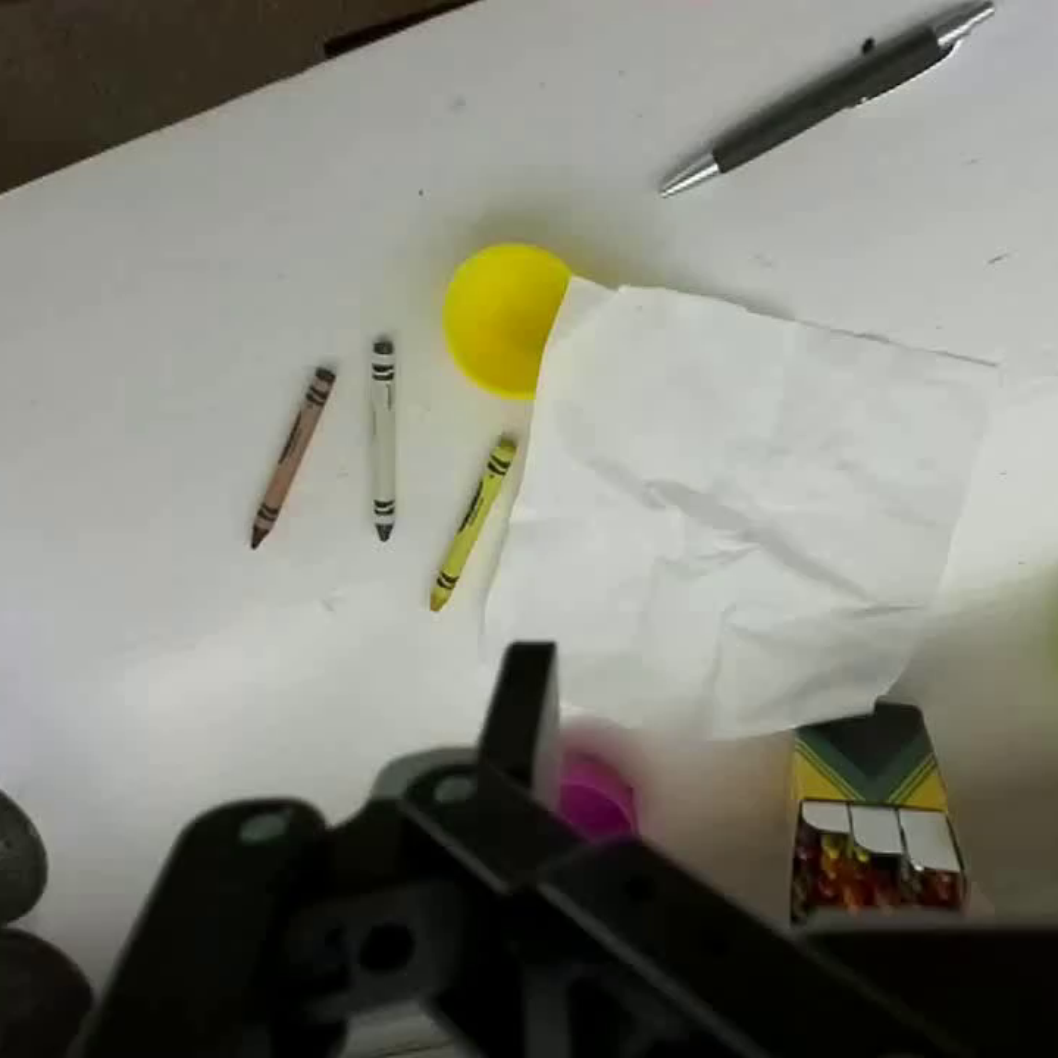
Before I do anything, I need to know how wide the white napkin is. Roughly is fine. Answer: 19 centimetres
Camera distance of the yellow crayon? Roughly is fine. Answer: 47 centimetres
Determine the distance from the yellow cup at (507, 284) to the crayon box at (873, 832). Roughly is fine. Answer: 26 centimetres
